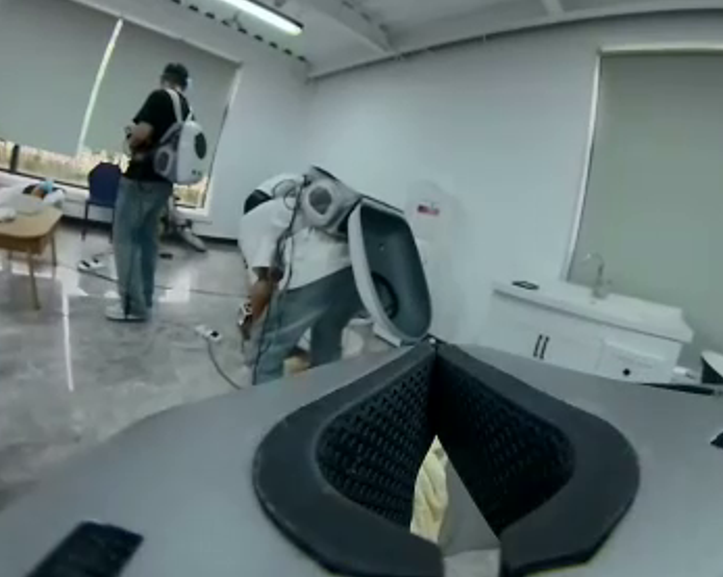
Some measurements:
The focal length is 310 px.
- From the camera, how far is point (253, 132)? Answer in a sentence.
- Along the camera's viewing axis, point (253, 132) is 383.1 centimetres out.
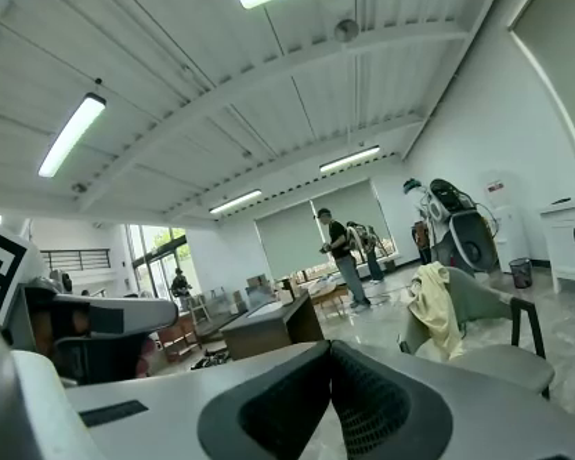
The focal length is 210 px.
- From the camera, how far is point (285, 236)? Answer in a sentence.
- Along the camera's viewing axis, point (285, 236) is 491.7 centimetres out.
